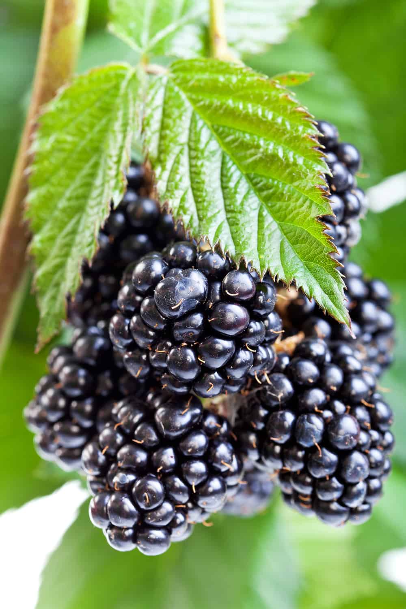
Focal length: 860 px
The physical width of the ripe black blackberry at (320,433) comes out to 2.1 centimetres.
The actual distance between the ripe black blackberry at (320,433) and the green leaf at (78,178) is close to 5.2 centimetres.
